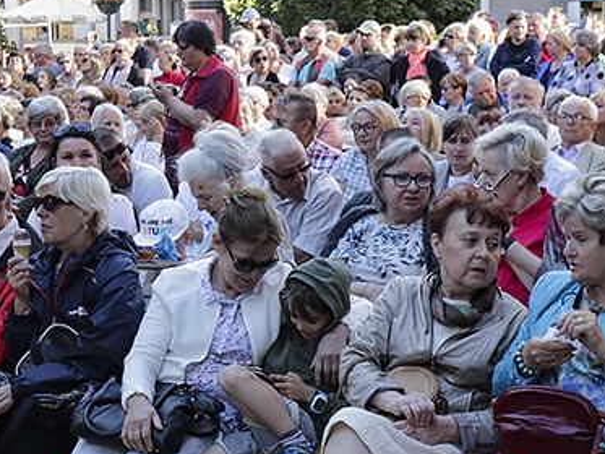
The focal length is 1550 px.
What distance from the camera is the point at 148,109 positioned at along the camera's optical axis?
10.9 metres

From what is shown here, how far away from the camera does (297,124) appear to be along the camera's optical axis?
912 cm

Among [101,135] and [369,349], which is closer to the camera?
[369,349]

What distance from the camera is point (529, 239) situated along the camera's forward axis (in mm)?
6585

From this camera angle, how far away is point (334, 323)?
5.59m

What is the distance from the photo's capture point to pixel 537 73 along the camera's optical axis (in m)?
15.4

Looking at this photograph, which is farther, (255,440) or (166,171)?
(166,171)

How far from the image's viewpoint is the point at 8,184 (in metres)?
6.35

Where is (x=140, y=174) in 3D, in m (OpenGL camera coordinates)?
(-0.89, 0.29, -8.51)

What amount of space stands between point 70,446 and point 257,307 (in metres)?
0.85

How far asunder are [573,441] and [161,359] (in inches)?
67.1

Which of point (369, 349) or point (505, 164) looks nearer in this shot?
point (369, 349)

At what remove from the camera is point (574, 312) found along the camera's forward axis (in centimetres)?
467

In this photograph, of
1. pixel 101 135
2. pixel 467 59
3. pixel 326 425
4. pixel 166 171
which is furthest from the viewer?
pixel 467 59

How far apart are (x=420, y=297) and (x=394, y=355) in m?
0.23

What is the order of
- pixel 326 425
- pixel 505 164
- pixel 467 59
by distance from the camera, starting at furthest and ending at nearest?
pixel 467 59 > pixel 505 164 > pixel 326 425

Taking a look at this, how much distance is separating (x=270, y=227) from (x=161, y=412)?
0.78m

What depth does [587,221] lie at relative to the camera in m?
4.87

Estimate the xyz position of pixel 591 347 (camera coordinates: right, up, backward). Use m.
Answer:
(0.86, -0.36, -4.64)

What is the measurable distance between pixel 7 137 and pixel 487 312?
617 cm

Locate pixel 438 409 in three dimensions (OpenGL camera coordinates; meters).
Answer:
(0.46, -0.61, -5.25)

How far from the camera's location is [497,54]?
54.2 feet

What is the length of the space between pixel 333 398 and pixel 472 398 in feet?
1.83
